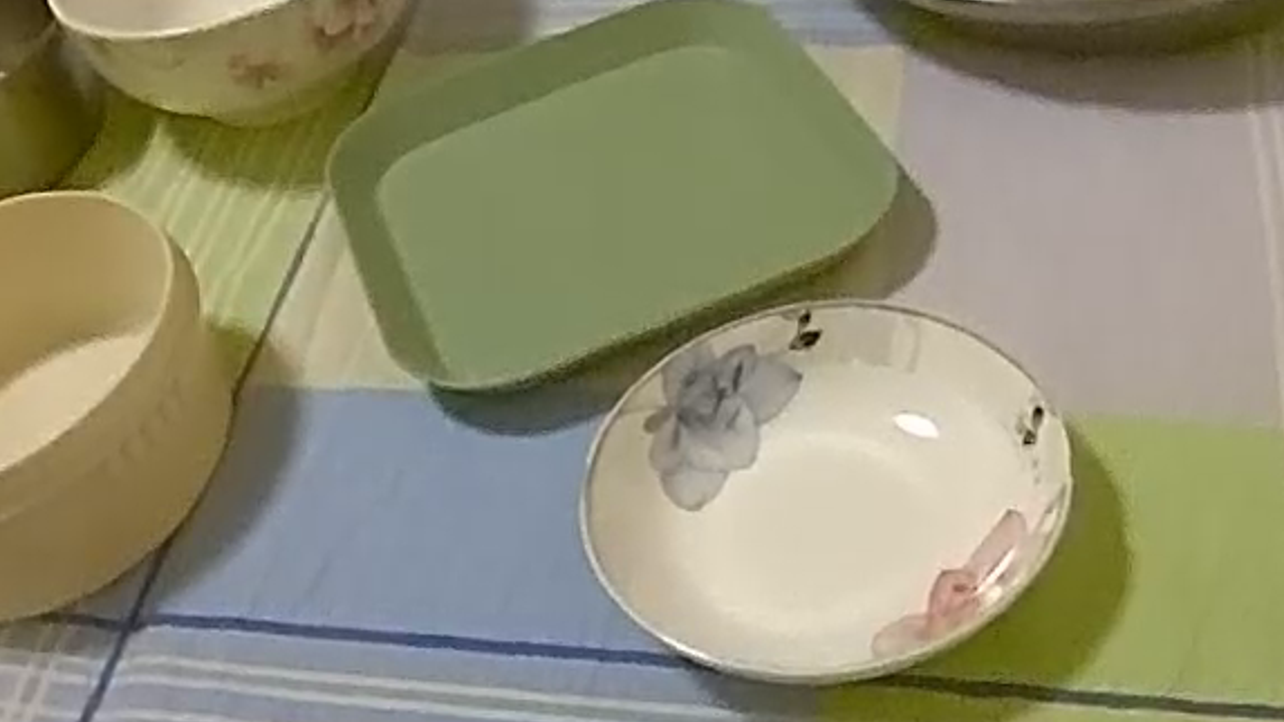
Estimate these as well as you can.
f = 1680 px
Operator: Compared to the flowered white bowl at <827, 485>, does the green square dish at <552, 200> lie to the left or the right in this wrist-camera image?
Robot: left
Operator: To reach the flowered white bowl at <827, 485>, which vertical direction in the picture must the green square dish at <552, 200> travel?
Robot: down
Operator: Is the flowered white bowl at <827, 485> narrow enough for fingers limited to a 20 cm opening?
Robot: yes
